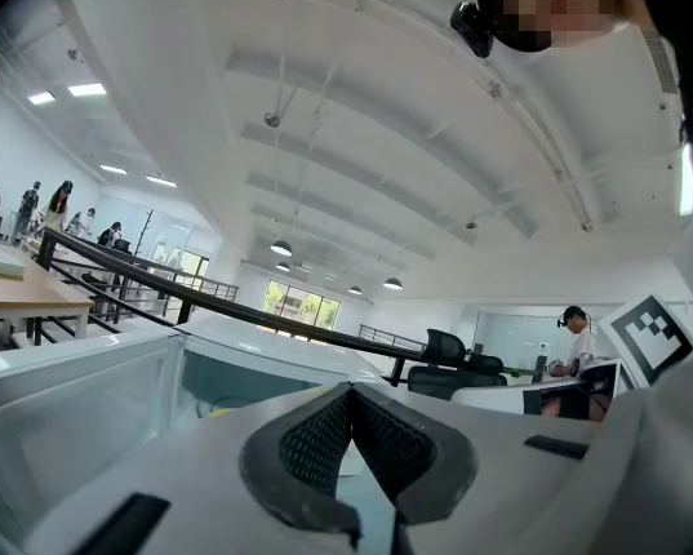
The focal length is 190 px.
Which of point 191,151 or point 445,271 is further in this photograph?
point 445,271

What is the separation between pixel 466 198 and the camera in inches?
118.81

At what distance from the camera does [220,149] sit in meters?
2.890

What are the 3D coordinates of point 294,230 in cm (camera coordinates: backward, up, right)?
(-542.2, 134.6, -146.2)

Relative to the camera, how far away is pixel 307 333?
104.6cm

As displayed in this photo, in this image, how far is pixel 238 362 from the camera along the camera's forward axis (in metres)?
0.313

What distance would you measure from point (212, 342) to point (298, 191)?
15.152 feet

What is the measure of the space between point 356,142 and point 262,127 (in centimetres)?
171.1

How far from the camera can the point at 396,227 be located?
15.378 ft

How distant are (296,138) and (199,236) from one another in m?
3.550

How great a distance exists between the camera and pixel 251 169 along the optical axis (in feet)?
12.935

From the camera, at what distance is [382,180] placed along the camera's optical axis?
11.402 feet

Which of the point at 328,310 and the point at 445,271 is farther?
the point at 328,310

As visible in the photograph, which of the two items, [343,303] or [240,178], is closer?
[240,178]

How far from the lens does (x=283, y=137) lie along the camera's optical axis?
300.2 cm

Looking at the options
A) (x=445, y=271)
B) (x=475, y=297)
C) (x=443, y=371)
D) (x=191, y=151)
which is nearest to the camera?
(x=443, y=371)

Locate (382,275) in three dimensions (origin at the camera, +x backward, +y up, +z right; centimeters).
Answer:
(-616.0, 6.9, 115.0)

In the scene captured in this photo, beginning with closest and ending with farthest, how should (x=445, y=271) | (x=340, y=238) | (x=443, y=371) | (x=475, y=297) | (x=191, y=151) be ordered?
1. (x=443, y=371)
2. (x=191, y=151)
3. (x=475, y=297)
4. (x=445, y=271)
5. (x=340, y=238)

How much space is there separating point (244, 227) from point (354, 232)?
321.4 centimetres

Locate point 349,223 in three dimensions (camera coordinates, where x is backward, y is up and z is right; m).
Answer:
(-4.854, 1.353, 0.061)

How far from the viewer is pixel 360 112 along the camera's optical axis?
2.015m

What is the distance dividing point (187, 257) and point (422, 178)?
569.3 centimetres

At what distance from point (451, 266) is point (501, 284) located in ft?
4.819
